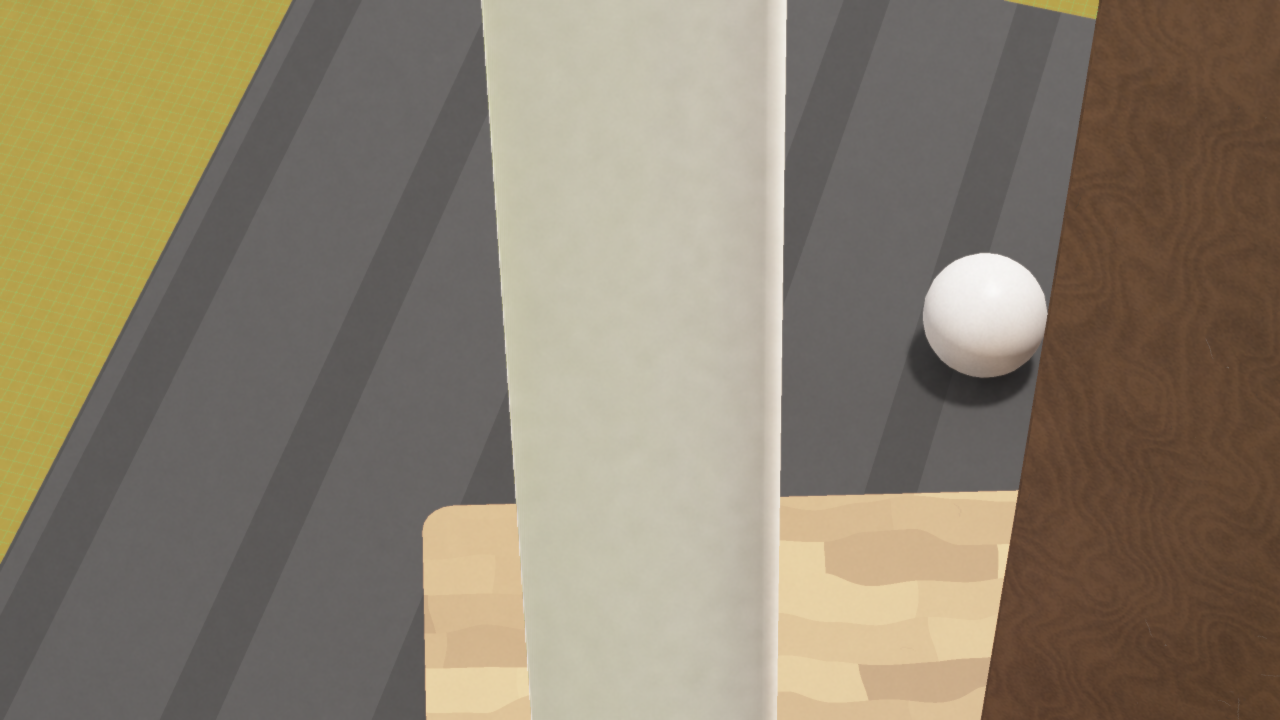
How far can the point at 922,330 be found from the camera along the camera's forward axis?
1.052 m

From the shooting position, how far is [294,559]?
38.91 inches

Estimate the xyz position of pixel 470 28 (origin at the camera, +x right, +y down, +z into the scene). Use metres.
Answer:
(-0.054, -0.106, 1.134)

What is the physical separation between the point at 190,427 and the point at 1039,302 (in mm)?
247

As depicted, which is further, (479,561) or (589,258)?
(479,561)

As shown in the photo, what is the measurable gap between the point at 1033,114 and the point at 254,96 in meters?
0.244

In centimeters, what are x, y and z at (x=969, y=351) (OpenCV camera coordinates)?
(9.4, -0.2, 101.9)

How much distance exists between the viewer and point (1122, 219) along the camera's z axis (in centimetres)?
63.7

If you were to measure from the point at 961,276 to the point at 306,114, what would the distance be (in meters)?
0.220

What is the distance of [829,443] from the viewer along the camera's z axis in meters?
1.022

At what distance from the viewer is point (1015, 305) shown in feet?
3.333

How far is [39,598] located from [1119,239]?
429 mm

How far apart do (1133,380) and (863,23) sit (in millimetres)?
492

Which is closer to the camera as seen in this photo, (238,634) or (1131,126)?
(1131,126)

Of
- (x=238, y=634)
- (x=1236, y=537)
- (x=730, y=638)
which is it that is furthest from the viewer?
(x=238, y=634)

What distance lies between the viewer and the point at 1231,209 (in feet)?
2.033

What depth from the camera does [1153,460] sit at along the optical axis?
2.211 feet

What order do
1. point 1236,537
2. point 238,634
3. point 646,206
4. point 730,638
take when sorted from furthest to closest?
point 238,634
point 1236,537
point 730,638
point 646,206

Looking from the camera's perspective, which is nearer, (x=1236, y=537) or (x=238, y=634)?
(x=1236, y=537)

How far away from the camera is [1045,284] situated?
106.6cm

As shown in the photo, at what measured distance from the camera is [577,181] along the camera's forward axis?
0.519 m

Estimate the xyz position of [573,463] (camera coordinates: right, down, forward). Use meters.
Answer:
(-0.011, 0.017, 0.567)

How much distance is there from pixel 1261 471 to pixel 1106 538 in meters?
0.047
